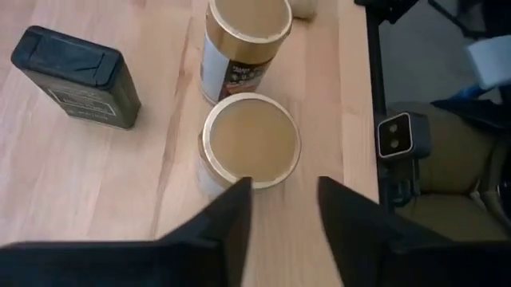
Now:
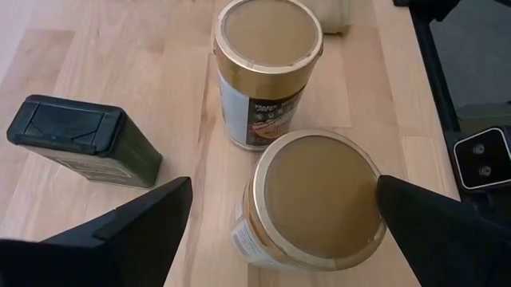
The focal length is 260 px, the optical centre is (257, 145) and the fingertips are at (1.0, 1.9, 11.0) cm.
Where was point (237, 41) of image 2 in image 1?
[225, 9]
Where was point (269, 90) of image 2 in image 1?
[245, 55]
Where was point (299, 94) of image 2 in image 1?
[268, 63]
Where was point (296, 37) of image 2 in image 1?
[271, 15]
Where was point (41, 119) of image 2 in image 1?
[45, 49]
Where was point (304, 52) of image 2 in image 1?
[276, 29]
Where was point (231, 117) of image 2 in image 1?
[208, 75]
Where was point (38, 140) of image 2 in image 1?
[42, 67]
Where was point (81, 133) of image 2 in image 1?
[84, 67]
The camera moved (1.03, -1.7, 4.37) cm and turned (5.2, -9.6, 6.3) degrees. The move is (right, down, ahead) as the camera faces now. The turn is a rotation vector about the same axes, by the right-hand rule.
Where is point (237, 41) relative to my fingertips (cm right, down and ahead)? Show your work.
Match in image 1: (225, 9)
Lens distortion: small
With the camera's turn undone = (225, 9) rotated by (-5.2, 9.6, -6.3) degrees = (256, 41)
Shift in x = 256 - 237 = 19 px
Pixels from centre = 256 - 257 = -1 px
Depth = (focal length · move right - pixels from centre · move ahead) / shift = (260 · 1.03 - (-1) · 4.37) / 19 = (267.8 - (-4.37)) / 19 = 272.17 / 19 = 14.3 cm
Right of the camera = (x - centre x) · depth / focal length = (237 - 257) · 14.3 / 260 = -1.1 cm
Down from the camera = (y - centre y) · depth / focal length = (41 - 145) · 14.3 / 260 = -5.7 cm
From the fingertips = (right, down, depth) - fingertips = (-1.1, -5.7, 14.3) - (1.0, 1.9, 11.0) = (-2.1, -7.6, 3.3) cm
Between the fingers? no
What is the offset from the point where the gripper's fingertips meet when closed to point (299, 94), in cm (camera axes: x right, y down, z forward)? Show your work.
Match in image 1: (268, 63)
Lens distortion: small, but the point shifts too little to triangulate reliably
Depth by eye ≈ 16.0 cm
Right of the camera = (x - centre x) · depth / focal length = (299 - 257) · 16.0 / 260 = 2.6 cm
Down from the camera = (y - centre y) · depth / focal length = (94 - 145) · 16.0 / 260 = -3.1 cm
From the fingertips = (right, down, depth) - fingertips = (2.6, -3.1, 16.0) - (1.0, 1.9, 11.0) = (1.6, -5.0, 5.0) cm
Between the fingers? no
